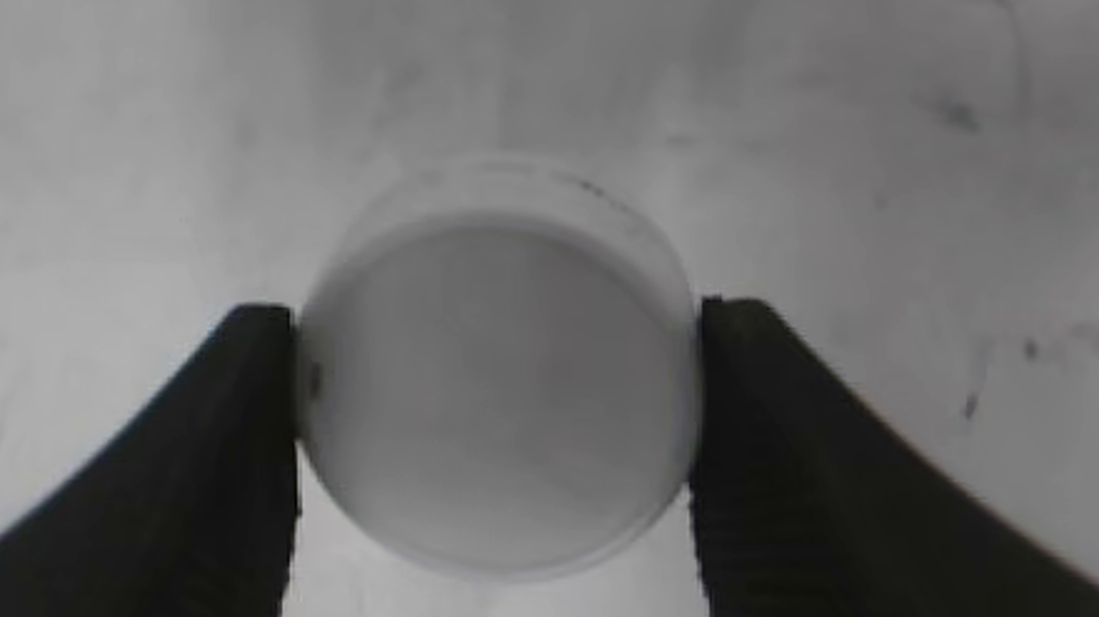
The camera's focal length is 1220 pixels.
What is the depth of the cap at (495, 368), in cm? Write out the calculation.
Physical size ~ 3.6 cm
Endpoints: (298, 368), (698, 368)
Size in pixels = 698 - 298 = 400 px
Distance from the camera = focal length * physical size / size in pixels = 1220 * 3.6 / 400 = 11.0 cm
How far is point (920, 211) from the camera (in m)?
0.155
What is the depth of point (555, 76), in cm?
15.1
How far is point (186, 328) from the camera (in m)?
0.159
